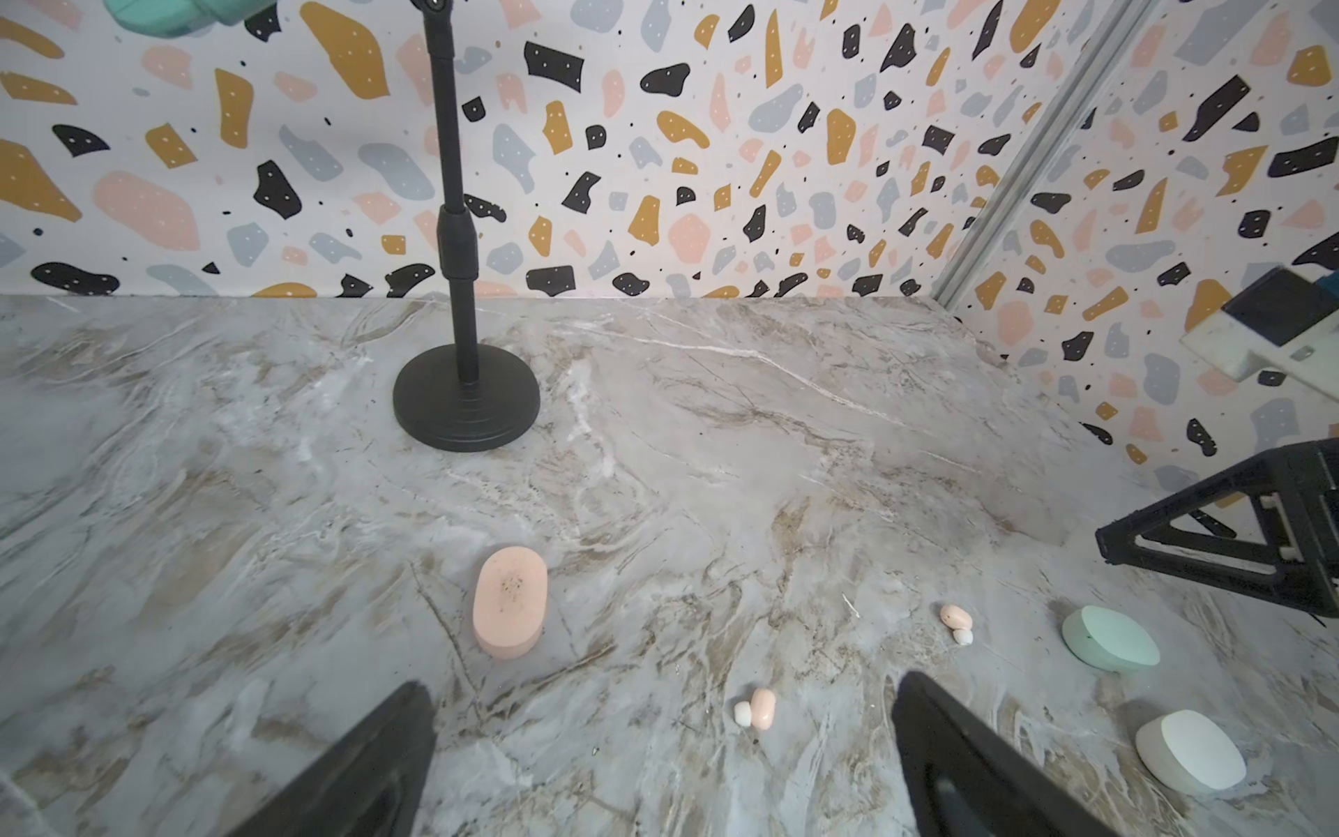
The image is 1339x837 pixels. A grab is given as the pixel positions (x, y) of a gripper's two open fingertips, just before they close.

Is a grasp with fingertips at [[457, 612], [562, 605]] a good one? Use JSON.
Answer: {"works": true}

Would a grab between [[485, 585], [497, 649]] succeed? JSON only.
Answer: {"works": false, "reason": "too_narrow"}

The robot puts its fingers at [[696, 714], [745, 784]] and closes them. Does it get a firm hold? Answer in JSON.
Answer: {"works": false, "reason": "misses"}

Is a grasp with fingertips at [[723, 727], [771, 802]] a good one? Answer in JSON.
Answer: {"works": false, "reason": "misses"}

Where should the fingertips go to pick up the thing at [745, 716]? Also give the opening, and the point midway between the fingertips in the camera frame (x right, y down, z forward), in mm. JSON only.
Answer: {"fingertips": [[731, 683], [777, 750]], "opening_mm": 41, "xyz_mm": [56, 153, 280]}

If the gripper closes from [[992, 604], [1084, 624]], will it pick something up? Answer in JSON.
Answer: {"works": false, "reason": "finger_hits_object"}

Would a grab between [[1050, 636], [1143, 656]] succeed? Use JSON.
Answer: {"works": true}

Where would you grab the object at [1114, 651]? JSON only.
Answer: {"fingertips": [[1071, 605], [1111, 689]]}

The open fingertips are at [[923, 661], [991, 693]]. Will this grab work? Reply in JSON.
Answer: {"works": false, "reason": "misses"}

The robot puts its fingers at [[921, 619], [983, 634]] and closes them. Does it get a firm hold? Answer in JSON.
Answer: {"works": true}

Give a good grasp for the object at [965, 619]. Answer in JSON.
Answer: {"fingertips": [[930, 635], [973, 613]]}

